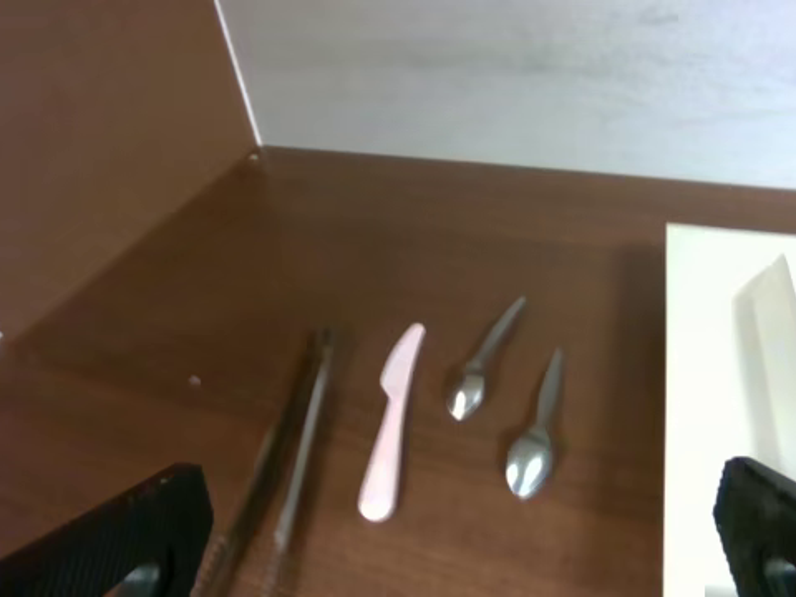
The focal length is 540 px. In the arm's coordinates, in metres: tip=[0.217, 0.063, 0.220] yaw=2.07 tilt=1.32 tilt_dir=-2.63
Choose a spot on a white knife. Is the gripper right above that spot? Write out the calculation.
White knife: at (392, 422)
Going straight down, the gripper lands: below the image
Offset right in the image ≈ -0.066 m
Offset up in the image ≈ 0.182 m
Image right, in the arm's axes = (cos(yaw), sin(yaw)) = (cos(2.07), sin(2.07)) = (-0.479, 0.878)
Image up, in the arm's axes = (-sin(yaw), cos(yaw)) = (-0.878, -0.479)
Move = offset right × image right + offset up × image up = -0.066 × (-0.479, 0.878) + 0.182 × (-0.878, -0.479) = (-0.128, -0.145) m
Target = tip + move = (0.217, 0.063) + (-0.128, -0.145) = (0.089, -0.082) m
Distance to move = √((-0.128)² + (-0.145)²) = 0.193 m
Lined up (within 0.02 m)? 0.193 ≥ 0.02, so no
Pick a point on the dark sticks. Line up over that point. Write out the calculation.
Dark sticks: at (271, 460)
Going straight down, the gripper lands: below the image
Offset right in the image ≈ -0.145 m
Offset up in the image ≈ 0.153 m
Image right, in the arm's axes = (cos(yaw), sin(yaw)) = (cos(2.07), sin(2.07)) = (-0.479, 0.878)
Image up, in the arm's axes = (-sin(yaw), cos(yaw)) = (-0.878, -0.479)
Move = offset right × image right + offset up × image up = -0.145 × (-0.479, 0.878) + 0.153 × (-0.878, -0.479) = (-0.065, -0.201) m
Target = tip + move = (0.217, 0.063) + (-0.065, -0.201) = (0.152, -0.138) m
Distance to move = √((-0.065)² + (-0.201)²) = 0.211 m
Lined up before moving (within 0.02 m)? 0.211 ≥ 0.02, so no
